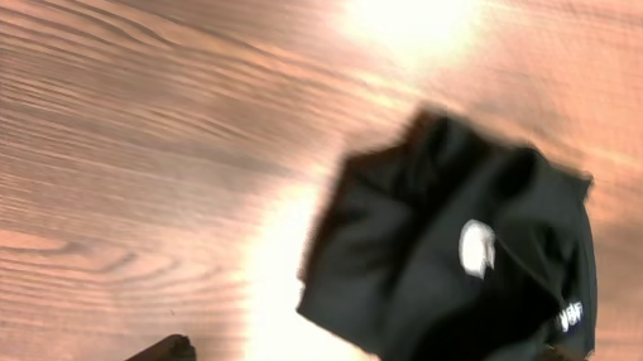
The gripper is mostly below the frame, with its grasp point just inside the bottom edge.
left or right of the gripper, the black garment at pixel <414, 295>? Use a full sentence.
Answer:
Relative to my fingers, the black garment at pixel <414, 295> is on my right.
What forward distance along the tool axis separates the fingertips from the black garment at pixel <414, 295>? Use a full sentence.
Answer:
Ignoring sideways offset, the black garment at pixel <414, 295> is ahead of the fingertips along the gripper's axis by 142 mm.
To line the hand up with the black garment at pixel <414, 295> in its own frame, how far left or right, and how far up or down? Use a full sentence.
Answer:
The in-plane displacement from the gripper axis to the black garment at pixel <414, 295> amounts to 31 mm right and 91 mm down.
